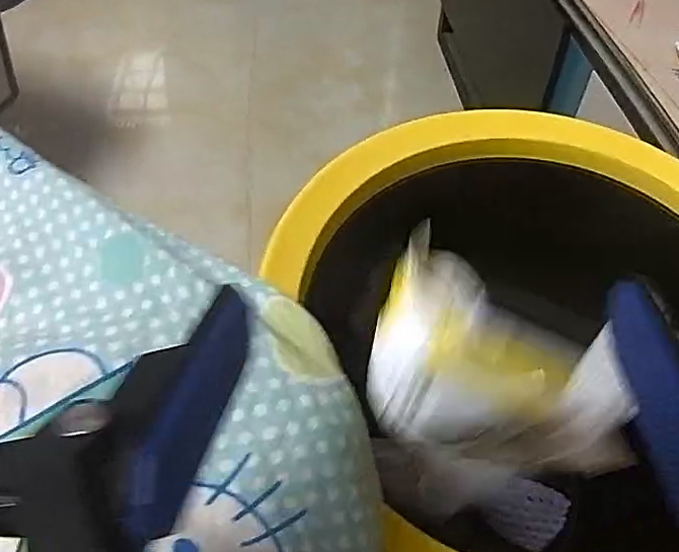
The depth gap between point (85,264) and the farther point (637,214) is 14.6 cm.
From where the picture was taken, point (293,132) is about 109.9 cm away.
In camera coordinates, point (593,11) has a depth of 59.8 cm.
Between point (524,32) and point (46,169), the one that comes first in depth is point (46,169).
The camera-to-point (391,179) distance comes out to 31.7 cm.
